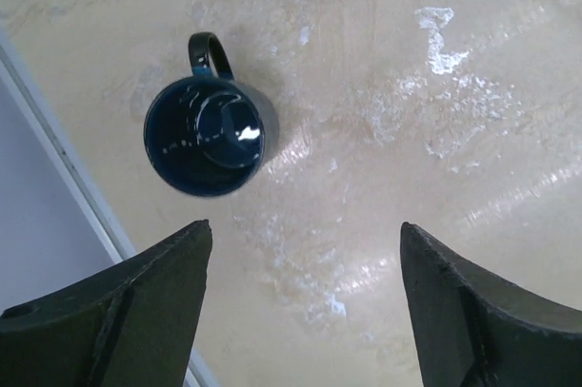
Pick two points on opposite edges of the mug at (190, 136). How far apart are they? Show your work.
Actual span ~ 9.0 cm
Edge pixels: (156, 171), (243, 84)
Apparent span = sqrt((243 - 156)**2 + (171 - 84)**2) = 123 px
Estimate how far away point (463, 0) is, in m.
0.346
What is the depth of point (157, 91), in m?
0.376
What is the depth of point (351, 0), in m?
0.352
